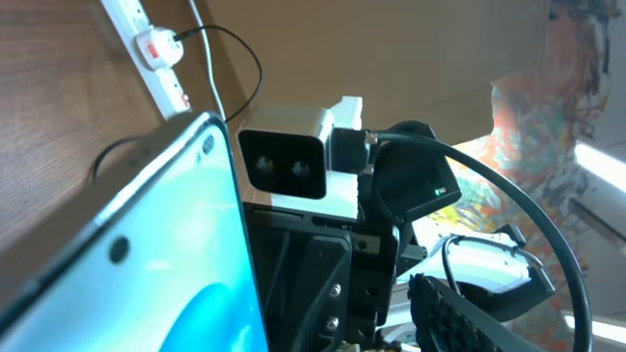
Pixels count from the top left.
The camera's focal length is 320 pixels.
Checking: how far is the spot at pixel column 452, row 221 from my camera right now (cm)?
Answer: That's 285 cm.
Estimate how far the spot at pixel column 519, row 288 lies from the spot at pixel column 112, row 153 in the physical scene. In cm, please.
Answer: Approximately 50 cm.
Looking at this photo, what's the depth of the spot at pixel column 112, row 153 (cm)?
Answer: Its depth is about 36 cm.
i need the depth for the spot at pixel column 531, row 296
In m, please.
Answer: Depth: 0.37 m.
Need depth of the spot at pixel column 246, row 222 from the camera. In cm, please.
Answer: Roughly 17 cm from the viewpoint.
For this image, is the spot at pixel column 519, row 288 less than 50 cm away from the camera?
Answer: Yes.
